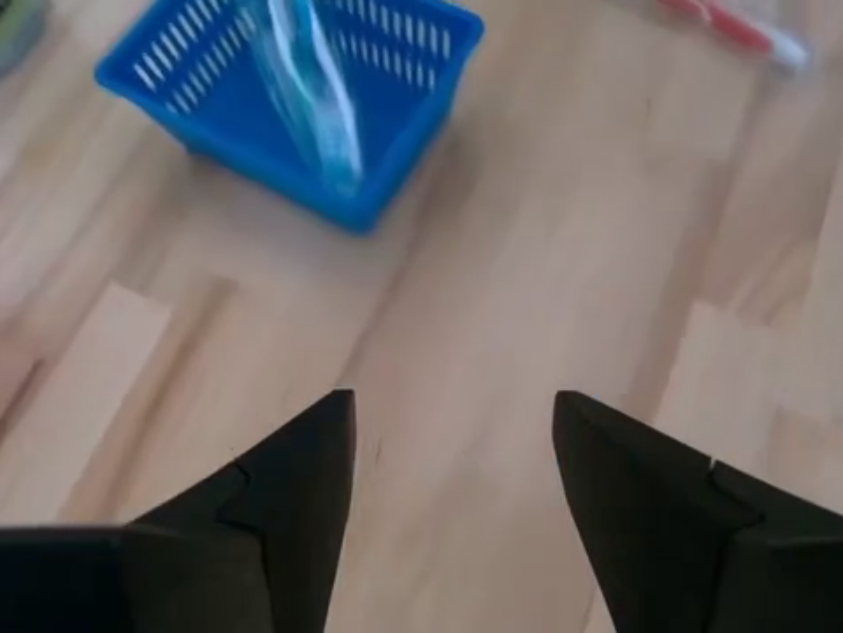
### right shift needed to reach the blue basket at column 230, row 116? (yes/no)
No.

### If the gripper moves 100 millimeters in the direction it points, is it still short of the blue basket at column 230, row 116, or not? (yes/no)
Yes.

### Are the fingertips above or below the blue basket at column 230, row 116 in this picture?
Below.

